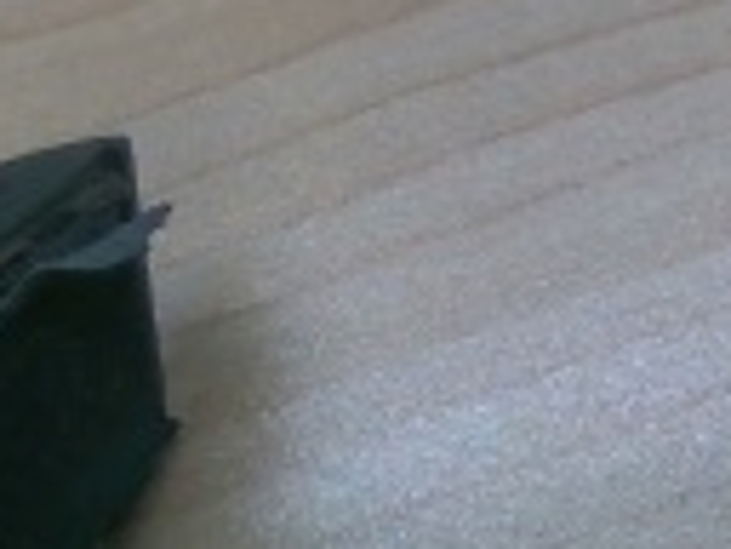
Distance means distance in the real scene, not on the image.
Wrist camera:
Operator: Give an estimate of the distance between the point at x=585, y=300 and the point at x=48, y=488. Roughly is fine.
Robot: Roughly 0.05 metres
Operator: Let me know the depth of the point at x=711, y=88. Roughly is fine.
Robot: Roughly 0.11 metres
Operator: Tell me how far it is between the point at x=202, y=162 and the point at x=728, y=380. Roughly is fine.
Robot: Roughly 0.05 metres
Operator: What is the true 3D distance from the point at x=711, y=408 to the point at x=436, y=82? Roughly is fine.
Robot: Roughly 0.04 metres
